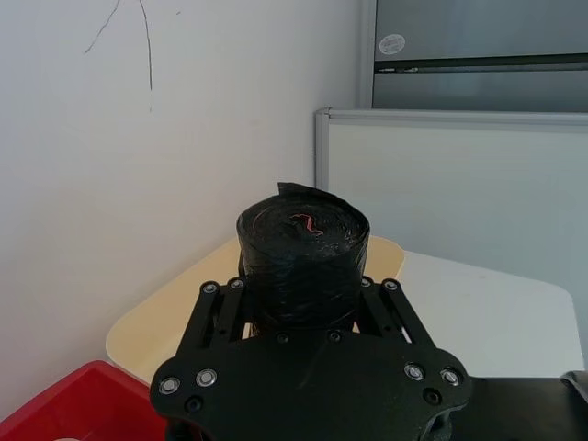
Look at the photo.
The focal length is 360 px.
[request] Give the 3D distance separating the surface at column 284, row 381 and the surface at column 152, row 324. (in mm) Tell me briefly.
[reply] About 402 millimetres apart.
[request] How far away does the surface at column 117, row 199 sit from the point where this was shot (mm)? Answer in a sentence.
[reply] It's roughly 414 millimetres from the lens.
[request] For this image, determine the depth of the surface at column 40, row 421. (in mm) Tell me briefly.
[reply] Roughly 338 millimetres.
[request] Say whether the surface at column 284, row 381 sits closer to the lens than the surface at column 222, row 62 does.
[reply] Yes.
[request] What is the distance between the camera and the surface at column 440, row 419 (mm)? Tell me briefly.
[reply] Somewhere near 102 millimetres.
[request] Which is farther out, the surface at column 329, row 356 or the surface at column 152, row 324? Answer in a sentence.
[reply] The surface at column 152, row 324 is farther.
